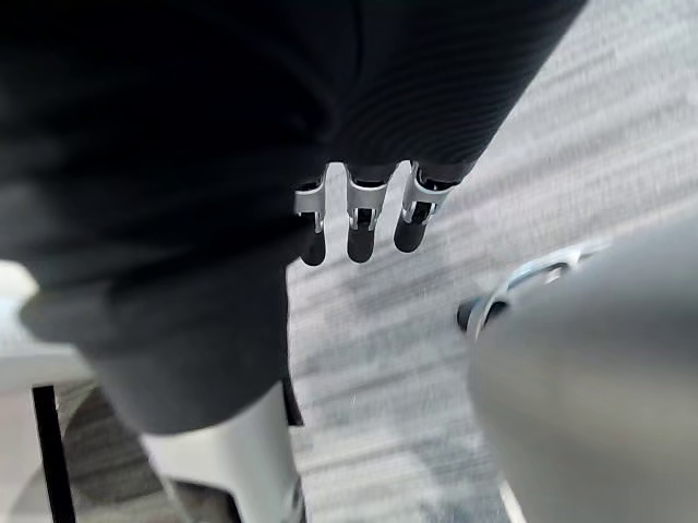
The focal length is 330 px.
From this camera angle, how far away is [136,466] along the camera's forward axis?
719 millimetres

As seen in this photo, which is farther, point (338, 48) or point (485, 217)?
point (485, 217)

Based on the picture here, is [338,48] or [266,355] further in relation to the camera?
[266,355]

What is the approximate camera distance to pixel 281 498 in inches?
3.01

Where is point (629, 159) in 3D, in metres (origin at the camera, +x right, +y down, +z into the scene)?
(0.410, -0.163, 0.464)

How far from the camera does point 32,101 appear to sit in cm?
3.5

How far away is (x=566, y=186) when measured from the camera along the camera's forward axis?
488 millimetres

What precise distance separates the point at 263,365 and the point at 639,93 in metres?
0.658

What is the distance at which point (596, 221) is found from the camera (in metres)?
0.472

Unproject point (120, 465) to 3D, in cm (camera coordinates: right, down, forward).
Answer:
(-48.6, 42.5, 73.6)

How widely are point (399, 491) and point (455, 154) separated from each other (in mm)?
615

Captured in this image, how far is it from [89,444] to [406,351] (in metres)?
0.778

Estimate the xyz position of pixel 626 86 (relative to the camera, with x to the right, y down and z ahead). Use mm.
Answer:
(414, -272, 470)

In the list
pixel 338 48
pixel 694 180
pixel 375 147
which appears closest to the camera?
pixel 338 48

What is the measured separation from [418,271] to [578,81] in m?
0.368

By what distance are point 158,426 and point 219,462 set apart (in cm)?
1.4

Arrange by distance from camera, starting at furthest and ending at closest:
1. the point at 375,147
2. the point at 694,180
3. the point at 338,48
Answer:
the point at 694,180
the point at 375,147
the point at 338,48

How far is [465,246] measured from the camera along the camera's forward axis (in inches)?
20.85

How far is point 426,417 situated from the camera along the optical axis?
53.6 centimetres

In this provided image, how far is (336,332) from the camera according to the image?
0.601 metres

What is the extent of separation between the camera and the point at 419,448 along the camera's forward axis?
21.16 inches

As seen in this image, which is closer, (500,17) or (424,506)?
(500,17)

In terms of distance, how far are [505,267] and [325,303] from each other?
1.004ft
